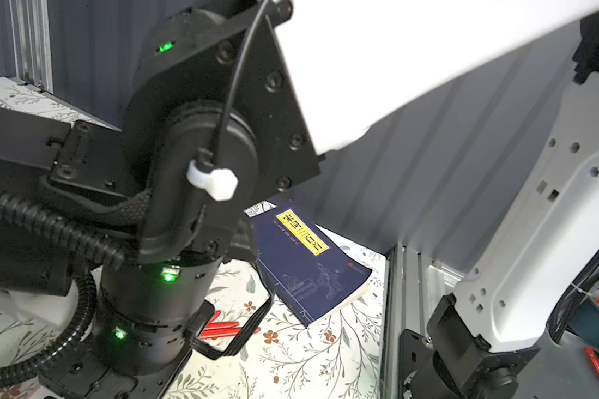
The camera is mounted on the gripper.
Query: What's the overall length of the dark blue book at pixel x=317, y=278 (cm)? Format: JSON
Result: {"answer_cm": 18.0}
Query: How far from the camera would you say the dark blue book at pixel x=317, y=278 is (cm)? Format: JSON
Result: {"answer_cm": 49.8}
